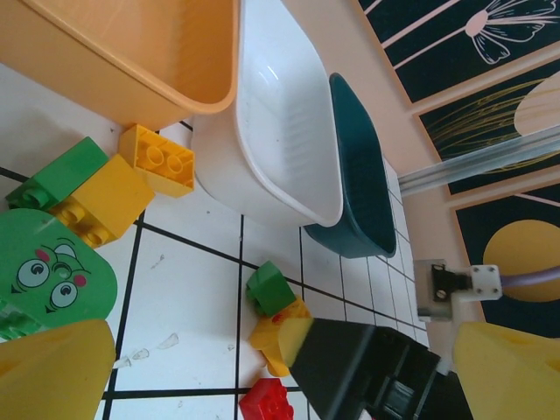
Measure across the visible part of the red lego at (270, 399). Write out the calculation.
Real span ≈ 3.4 cm
Endpoints: (241, 399), (286, 399)
Span in the image = 286 - 241 = 45 px
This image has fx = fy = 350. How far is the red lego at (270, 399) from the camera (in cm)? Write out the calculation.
Distance from the camera = focal length * real span / span in the image = 350 * 3.4 / 45 = 26.4 cm
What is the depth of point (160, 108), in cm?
20.9
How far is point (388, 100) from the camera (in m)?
0.677
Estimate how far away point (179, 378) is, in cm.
21.9
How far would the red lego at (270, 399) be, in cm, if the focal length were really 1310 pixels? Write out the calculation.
Distance from the camera = focal length * real span / span in the image = 1310 * 3.4 / 45 = 99.0 cm
